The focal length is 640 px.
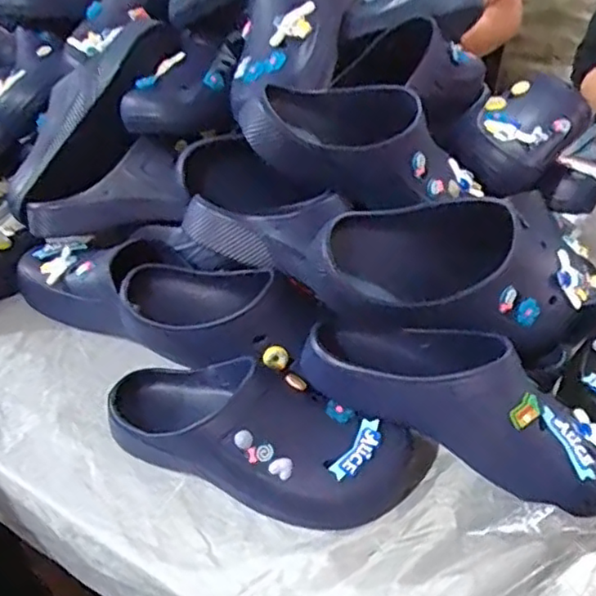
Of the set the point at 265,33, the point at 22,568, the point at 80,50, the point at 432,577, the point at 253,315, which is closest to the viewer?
the point at 432,577

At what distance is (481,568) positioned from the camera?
50.2 cm

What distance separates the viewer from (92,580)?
639mm

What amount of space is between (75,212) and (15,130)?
1.158 feet

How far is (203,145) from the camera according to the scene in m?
0.75

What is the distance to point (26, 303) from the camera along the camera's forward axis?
2.564 ft

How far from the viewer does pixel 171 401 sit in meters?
0.64

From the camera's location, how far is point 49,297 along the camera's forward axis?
0.76 meters

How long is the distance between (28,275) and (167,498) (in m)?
0.37

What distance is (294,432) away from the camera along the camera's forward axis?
21.55 inches

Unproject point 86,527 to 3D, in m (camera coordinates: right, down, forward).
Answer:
(-0.192, 0.208, 0.558)

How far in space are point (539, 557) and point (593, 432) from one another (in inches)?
4.69

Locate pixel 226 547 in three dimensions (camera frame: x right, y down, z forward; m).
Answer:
(-0.061, 0.216, 0.535)

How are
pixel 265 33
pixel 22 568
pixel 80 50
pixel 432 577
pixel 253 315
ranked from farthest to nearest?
pixel 22 568, pixel 80 50, pixel 265 33, pixel 253 315, pixel 432 577

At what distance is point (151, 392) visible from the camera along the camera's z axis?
2.100ft

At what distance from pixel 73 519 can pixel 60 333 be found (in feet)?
0.86

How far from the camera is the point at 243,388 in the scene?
0.55m

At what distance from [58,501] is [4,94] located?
0.68 metres

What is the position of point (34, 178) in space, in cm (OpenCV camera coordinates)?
(-33.9, -15.2, 82.8)

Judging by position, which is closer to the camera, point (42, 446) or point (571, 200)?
point (42, 446)

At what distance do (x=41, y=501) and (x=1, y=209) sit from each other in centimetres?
53.5

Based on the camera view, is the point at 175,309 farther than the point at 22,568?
No

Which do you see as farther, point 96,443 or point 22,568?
point 22,568
